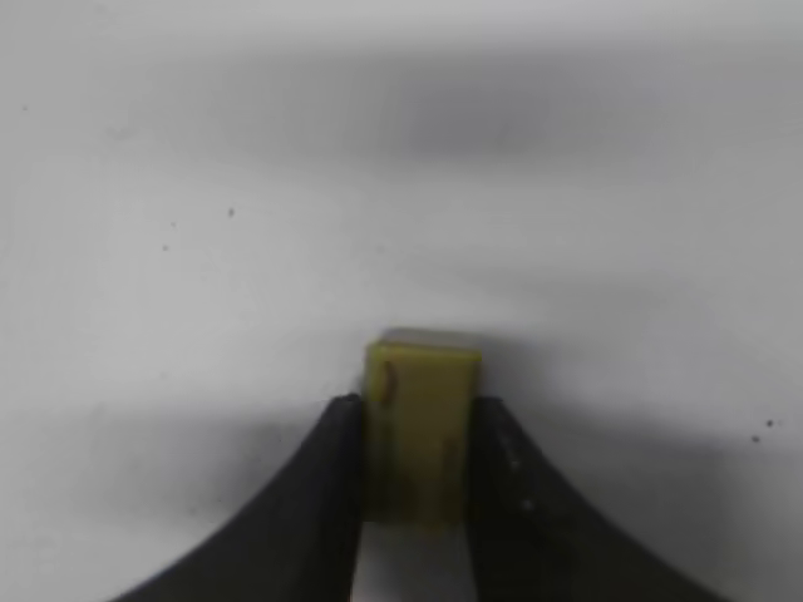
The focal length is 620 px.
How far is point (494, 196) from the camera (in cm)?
12.6
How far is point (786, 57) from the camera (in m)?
0.12
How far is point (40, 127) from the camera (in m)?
0.14
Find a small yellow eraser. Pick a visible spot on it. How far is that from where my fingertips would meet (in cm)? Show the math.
Where the fingertips would meet: pixel (413, 439), depth ≈ 12.0 cm
Small yellow eraser: pixel (420, 390), depth ≈ 11.2 cm
Ahead = object depth - fingertip depth = 11.2 - 12.0 = -0.8 cm
Right of the fingertips ≈ 0.1 cm
Down from the fingertips ≈ -1.1 cm
Total distance = sqrt(ahead^2 + right^2 + down^2) = sqrt((-0.8)^2 + 0.1^2 + (-1.1)^2) = 1.4 cm
